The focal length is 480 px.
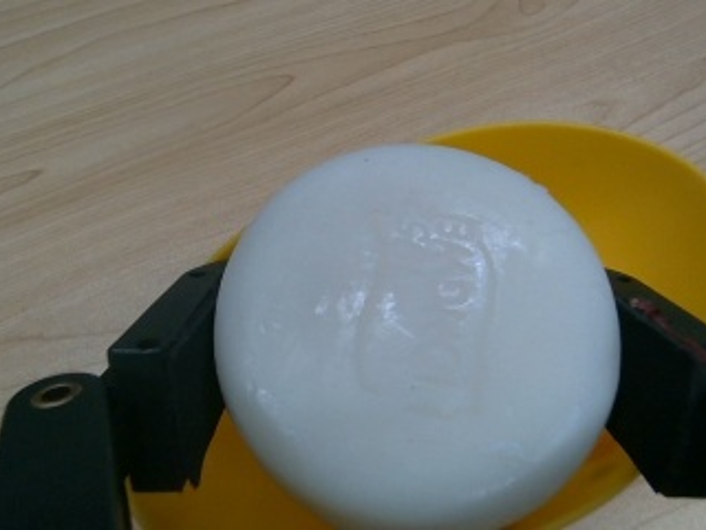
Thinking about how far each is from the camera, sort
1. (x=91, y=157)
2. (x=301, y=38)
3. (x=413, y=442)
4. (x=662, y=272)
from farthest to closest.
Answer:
(x=301, y=38), (x=91, y=157), (x=662, y=272), (x=413, y=442)

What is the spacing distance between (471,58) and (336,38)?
2.15 inches

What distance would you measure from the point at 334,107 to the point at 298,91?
16 millimetres

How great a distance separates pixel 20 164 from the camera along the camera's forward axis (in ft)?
0.569

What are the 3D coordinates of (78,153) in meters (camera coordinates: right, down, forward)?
(-0.101, -0.041, 0.175)

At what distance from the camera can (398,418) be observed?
6.6cm

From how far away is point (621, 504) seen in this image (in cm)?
12.6

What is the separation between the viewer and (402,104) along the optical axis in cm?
18.0

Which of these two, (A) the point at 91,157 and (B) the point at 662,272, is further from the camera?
(A) the point at 91,157

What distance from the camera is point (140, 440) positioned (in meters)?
0.069

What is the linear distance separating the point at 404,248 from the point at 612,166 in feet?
0.204

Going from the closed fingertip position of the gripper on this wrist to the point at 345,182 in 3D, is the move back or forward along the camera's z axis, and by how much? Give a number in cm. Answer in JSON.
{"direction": "back", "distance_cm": 3.3}

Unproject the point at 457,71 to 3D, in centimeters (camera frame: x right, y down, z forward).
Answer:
(4.1, -7.5, 18.6)

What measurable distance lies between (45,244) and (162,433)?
0.405 feet

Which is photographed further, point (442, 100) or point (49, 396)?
point (442, 100)

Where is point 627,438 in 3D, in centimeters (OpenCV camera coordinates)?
(4.5, 2.9, 7.8)

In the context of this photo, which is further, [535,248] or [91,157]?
[91,157]

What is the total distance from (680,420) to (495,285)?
32 mm

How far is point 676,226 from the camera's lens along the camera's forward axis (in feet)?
0.337

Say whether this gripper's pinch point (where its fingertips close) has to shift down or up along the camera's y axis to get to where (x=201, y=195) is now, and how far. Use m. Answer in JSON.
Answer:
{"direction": "up", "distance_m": 0.032}

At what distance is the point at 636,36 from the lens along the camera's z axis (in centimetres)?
19.1

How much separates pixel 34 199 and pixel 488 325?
6.58 inches

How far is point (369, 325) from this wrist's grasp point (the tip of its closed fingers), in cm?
4.4

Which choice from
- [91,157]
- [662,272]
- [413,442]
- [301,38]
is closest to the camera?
[413,442]

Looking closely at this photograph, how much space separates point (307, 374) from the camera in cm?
6.9

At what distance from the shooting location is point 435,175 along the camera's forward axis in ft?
0.259

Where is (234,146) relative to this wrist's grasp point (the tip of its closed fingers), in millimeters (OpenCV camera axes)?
(-53, -51, 61)
